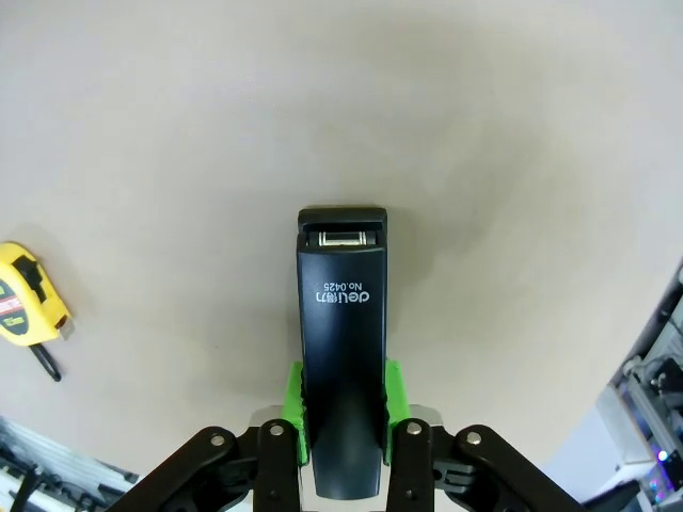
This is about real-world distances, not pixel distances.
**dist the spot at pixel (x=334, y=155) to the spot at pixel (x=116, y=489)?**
78.1 cm

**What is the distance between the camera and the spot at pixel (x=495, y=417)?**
20.5 cm

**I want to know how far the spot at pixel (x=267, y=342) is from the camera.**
17.9 cm

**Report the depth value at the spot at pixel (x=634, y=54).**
10.7 cm

